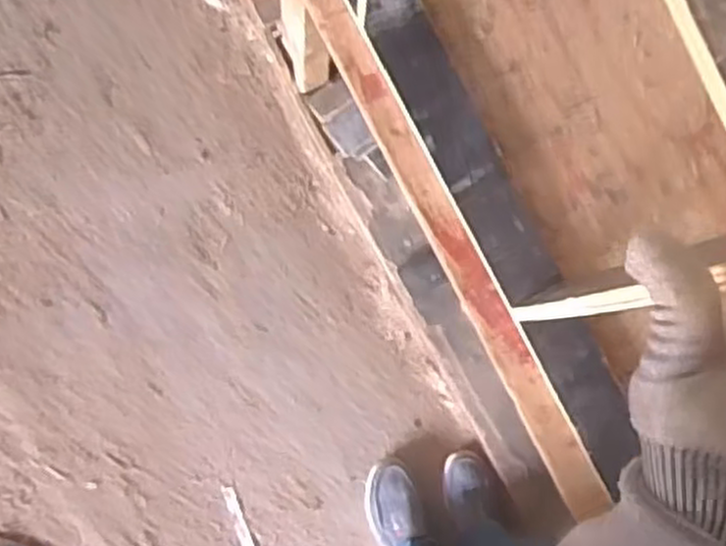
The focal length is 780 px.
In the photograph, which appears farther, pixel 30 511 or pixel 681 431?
pixel 30 511

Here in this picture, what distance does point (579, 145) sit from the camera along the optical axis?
0.807 metres

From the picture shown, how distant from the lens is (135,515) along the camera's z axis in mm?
1378

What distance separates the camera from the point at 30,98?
1.465m

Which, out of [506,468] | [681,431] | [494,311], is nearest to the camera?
[681,431]

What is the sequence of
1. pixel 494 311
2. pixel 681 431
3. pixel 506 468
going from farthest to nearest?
pixel 506 468, pixel 494 311, pixel 681 431

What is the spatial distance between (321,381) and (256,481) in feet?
0.703

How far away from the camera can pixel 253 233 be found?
1.441m

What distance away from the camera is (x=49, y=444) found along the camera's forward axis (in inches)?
54.20

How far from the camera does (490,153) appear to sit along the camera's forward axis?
2.558 ft

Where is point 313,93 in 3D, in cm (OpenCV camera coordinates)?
(-7.3, -28.3, 138.6)

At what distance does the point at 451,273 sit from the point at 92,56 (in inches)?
36.37

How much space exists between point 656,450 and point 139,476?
1.263 metres

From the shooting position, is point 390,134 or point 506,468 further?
point 506,468

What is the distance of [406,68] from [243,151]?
696 millimetres

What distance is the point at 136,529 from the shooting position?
1.373 meters

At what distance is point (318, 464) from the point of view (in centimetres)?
140.0

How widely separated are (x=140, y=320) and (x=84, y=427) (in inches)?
8.17

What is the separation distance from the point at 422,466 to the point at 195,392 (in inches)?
16.70

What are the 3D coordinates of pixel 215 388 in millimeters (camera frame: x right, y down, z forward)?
(-256, 211, 1406)

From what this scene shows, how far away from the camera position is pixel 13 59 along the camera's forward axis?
57.57 inches

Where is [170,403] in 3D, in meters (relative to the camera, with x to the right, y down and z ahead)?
(-0.335, 0.237, 1.408)

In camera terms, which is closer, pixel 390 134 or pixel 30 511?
pixel 390 134
